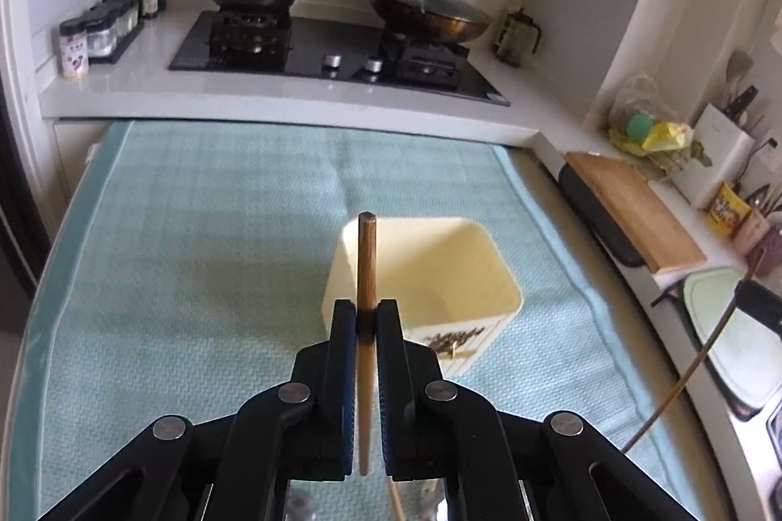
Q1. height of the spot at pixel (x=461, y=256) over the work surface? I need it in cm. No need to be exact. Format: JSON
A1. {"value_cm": 9}

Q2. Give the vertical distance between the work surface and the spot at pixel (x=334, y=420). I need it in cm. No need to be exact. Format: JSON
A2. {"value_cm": 31}

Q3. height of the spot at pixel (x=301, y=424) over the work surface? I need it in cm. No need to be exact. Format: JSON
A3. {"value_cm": 31}

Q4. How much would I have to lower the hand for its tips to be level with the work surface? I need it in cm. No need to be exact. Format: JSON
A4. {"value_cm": 28}

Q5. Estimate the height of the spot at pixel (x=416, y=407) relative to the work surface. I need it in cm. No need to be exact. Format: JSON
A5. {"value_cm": 31}

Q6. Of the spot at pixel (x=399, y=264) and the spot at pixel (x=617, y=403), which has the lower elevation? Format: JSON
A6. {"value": "spot at pixel (x=617, y=403)"}

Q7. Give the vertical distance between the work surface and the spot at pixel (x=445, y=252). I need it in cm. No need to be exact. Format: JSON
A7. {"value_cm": 9}

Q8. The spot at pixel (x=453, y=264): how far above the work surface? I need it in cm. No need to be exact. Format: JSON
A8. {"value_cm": 8}

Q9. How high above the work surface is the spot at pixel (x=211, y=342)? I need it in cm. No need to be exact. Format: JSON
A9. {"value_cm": 0}

